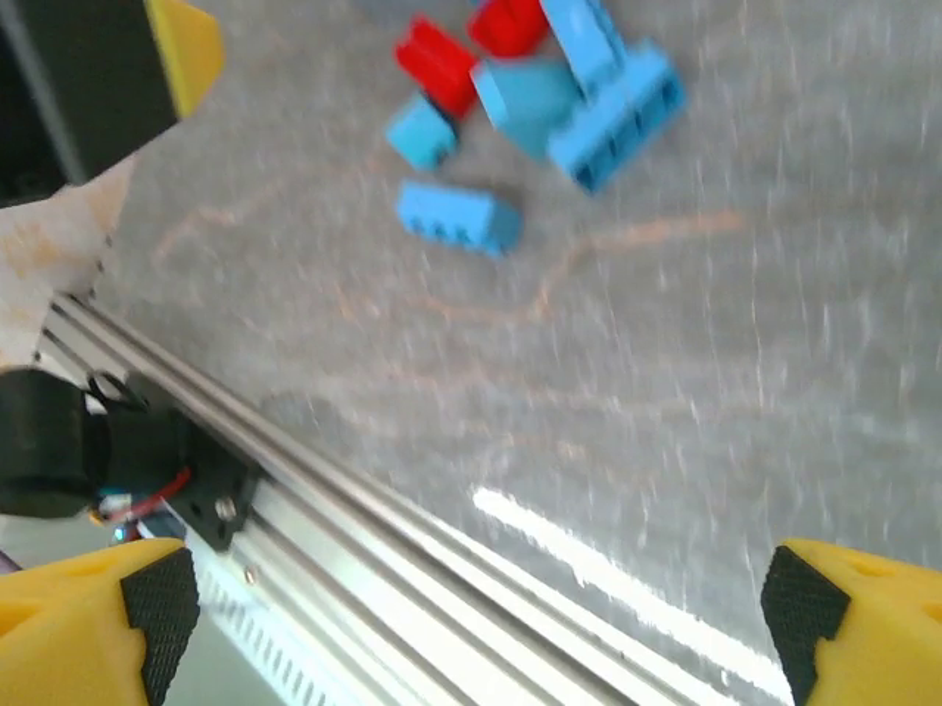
The arm brings its fingertips to the long blue brick located at [633, 109] by translating the gripper 7.0 centimeters to the right, 5.6 centimeters up and 20.9 centimeters forward.
For the TCP to aim directly at the aluminium rail, the required in-plane correction is 7.9 centimeters to the left and 21.4 centimeters down.
In this image, the depth of the red lego located at [430, 55] is roughly 33.9 centimeters.
The planar move that aligns the end effector with the red lego located at [430, 55] is 2.8 centimeters to the left and 8.0 centimeters up.
